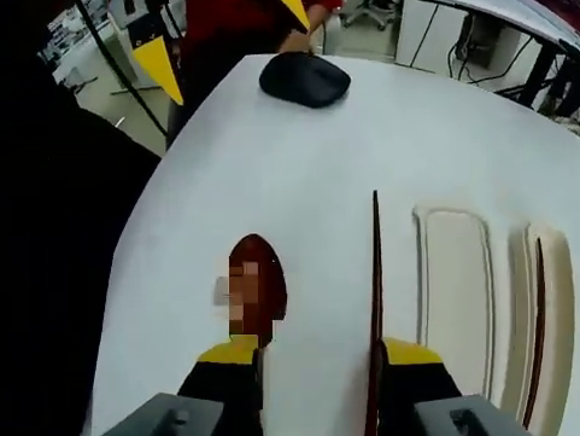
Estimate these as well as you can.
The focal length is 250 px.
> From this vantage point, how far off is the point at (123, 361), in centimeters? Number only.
14.1
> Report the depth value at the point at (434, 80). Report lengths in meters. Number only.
0.236
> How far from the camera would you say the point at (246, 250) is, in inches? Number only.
5.8
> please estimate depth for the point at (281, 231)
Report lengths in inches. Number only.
6.8
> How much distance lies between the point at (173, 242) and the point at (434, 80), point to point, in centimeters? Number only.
32.2
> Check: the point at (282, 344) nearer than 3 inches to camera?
No.
